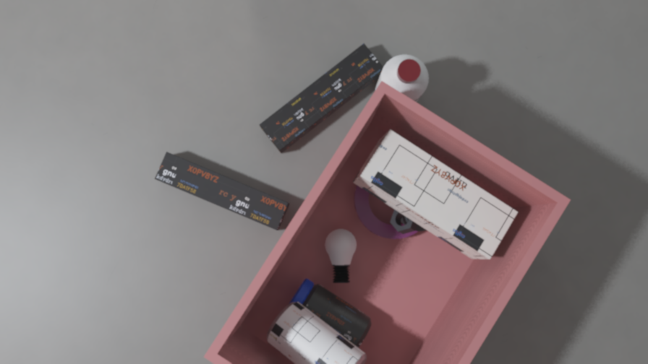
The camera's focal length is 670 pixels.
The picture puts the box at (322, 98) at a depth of 96cm.
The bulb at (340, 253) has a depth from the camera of 94cm.
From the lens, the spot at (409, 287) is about 98cm away.
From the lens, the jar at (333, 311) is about 92cm away.
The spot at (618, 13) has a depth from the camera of 101cm.
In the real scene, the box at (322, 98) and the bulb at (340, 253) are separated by 22cm, point to point.
